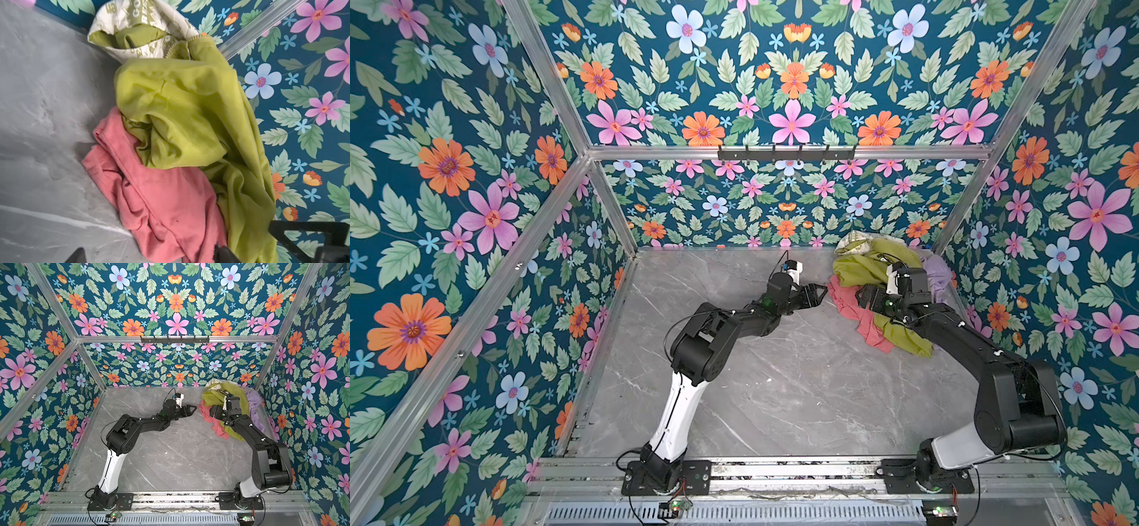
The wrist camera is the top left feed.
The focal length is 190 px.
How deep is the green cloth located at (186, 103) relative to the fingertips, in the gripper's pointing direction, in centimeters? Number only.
16.4
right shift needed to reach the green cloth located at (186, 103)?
yes
